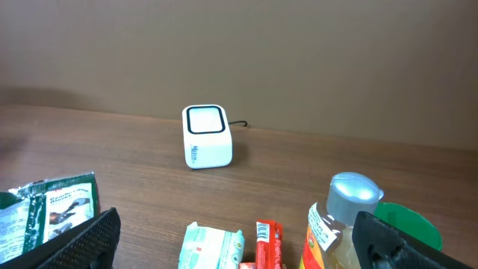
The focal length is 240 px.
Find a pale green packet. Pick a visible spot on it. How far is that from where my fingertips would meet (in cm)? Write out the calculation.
Where the fingertips would meet: pixel (236, 222), depth ≈ 9.5 cm
Pale green packet: pixel (213, 246), depth ≈ 26.7 cm
Ahead = object depth − fingertip depth = 26.7 − 9.5 = 17.2 cm
Right of the fingertips ≈ -2.6 cm
Down from the fingertips ≈ 9.0 cm
Straight-line distance = √(ahead² + right² + down²) = √(17.2² + (-2.6)² + 9.0²) = 19.6 cm
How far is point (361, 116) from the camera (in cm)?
57.7
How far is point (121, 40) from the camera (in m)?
0.619
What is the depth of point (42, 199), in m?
0.358
